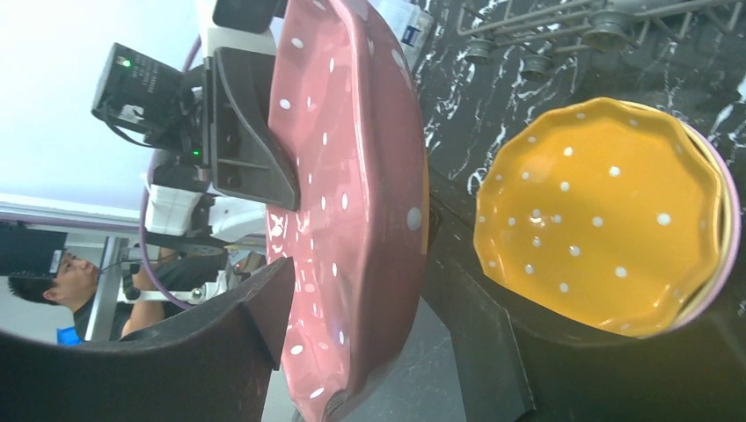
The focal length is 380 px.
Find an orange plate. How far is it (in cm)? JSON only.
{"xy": [599, 195], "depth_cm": 30.3}
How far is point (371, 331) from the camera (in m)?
0.105
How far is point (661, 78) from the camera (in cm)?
30.4
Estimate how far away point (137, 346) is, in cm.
6.3
